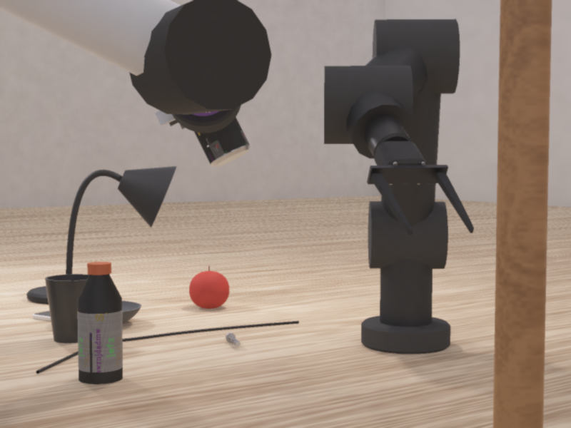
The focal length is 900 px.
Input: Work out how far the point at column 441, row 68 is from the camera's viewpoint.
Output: 1.18 meters.
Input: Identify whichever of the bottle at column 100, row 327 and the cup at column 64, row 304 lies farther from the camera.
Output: The cup.
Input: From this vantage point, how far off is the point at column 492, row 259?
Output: 2.44 meters.
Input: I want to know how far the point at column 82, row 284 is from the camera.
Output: 1.35 meters.
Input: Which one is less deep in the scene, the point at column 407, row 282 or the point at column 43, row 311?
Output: The point at column 407, row 282.
